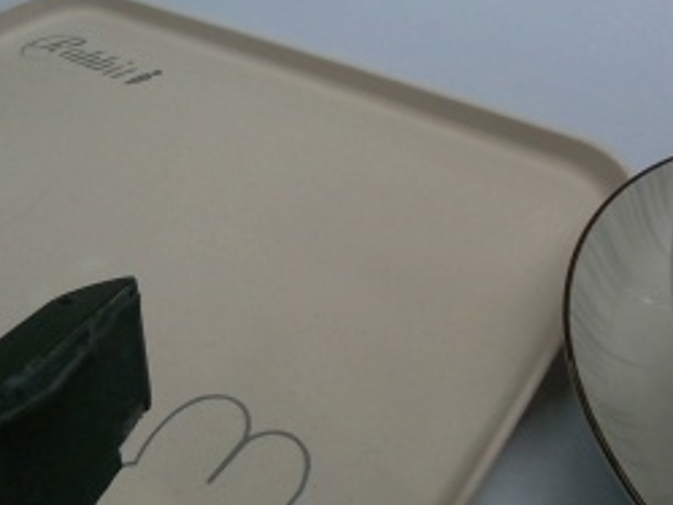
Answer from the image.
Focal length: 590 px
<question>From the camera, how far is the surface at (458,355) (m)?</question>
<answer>0.182</answer>
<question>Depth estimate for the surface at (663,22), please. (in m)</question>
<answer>0.321</answer>
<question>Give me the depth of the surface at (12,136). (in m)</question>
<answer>0.293</answer>
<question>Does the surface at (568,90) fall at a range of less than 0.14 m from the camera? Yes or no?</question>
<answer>no</answer>
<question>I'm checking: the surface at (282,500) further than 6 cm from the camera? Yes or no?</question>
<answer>yes</answer>
